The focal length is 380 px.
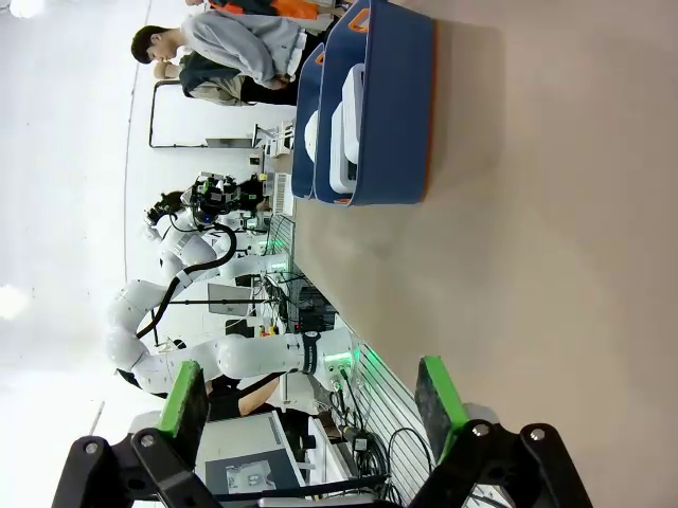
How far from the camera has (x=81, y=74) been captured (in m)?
3.990

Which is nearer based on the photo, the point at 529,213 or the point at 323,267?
the point at 529,213

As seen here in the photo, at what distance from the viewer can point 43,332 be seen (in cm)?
442.4

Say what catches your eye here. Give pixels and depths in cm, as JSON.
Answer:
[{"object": "clock", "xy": [346, 129], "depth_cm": 49.6}]

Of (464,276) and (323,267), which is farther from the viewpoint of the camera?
(323,267)

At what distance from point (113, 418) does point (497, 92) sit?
501.6 cm

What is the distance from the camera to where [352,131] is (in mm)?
479

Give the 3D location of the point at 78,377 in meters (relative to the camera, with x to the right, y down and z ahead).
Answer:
(-3.795, 1.689, 4.494)

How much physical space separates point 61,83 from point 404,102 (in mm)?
5729

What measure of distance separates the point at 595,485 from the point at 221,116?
5536 millimetres

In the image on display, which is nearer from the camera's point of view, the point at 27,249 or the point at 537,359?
the point at 537,359

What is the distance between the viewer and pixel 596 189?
0.230 metres

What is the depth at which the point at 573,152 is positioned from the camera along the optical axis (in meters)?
0.248

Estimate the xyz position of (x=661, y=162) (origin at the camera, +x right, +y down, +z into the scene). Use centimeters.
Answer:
(20.4, -6.3, 17.5)

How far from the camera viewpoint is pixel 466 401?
37.9 cm

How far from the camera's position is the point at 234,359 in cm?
101.6

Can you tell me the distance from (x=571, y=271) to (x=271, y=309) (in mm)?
2510

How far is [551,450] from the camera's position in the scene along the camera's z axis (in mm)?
83
